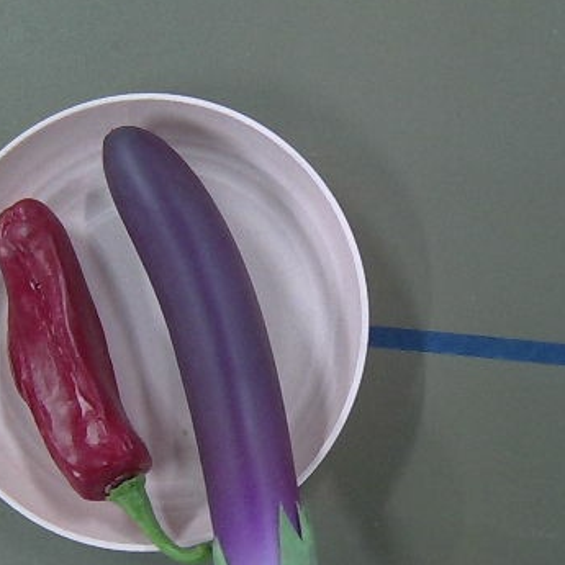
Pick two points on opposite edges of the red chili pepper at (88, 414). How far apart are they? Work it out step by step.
Actual size: about 14.8 cm
Edges: (0, 217), (137, 523)
Size in the image = sqrt((137 - 0)^2 + (523 - 217)^2) = 335 px
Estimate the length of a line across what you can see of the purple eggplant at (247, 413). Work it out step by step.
Actual size: about 3.7 cm
Edges: (193, 428), (281, 404)
Size in the image = sqrt((281 - 193)^2 + (428 - 404)^2) = 91 px
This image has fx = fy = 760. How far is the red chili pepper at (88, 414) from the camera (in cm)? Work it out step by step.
Distance from the camera = focal length * actual size / size in the image = 760 * 14.8 / 335 = 33.6 cm
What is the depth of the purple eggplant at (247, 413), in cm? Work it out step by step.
Distance from the camera = focal length * actual size / size in the image = 760 * 3.7 / 91 = 30.9 cm
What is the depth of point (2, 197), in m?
0.346
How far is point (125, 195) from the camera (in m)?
0.319
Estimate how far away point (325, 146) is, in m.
0.352
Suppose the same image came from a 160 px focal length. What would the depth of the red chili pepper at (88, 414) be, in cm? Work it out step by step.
Distance from the camera = focal length * actual size / size in the image = 160 * 14.8 / 335 = 7.1 cm
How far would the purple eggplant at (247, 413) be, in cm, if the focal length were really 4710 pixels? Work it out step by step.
Distance from the camera = focal length * actual size / size in the image = 4710 * 3.7 / 91 = 191.5 cm
